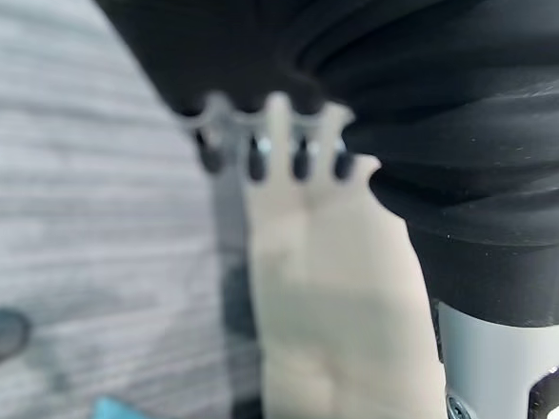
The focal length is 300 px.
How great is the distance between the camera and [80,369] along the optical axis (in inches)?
15.11

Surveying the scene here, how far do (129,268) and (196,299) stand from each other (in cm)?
11.2

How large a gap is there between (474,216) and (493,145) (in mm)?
17

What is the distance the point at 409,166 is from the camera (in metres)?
0.075

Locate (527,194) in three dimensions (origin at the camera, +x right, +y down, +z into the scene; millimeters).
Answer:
(52, -3, 61)

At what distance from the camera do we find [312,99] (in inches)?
4.26

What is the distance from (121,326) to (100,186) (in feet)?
0.706

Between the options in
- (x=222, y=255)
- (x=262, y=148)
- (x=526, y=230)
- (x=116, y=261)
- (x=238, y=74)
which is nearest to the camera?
(x=526, y=230)

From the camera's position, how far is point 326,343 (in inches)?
12.48

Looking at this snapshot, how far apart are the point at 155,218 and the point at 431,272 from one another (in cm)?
48.1

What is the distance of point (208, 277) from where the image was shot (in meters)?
0.507

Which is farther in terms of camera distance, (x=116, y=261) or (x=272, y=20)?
(x=116, y=261)

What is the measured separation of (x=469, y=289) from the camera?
0.086 metres

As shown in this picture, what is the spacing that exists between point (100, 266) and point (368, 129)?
0.470 meters

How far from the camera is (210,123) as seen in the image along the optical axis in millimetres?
122

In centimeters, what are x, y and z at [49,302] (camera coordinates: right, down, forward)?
(-29.9, 12.1, 39.5)

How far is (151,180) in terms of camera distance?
1.718ft

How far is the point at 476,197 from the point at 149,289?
1.570ft

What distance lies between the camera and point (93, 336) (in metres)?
0.404

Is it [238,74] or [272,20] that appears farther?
[238,74]

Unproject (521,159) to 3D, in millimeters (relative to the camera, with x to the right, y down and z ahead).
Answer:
(45, -9, 55)

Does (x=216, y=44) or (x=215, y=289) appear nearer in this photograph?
(x=216, y=44)

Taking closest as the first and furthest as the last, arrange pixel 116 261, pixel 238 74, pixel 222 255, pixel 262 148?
pixel 238 74
pixel 262 148
pixel 116 261
pixel 222 255
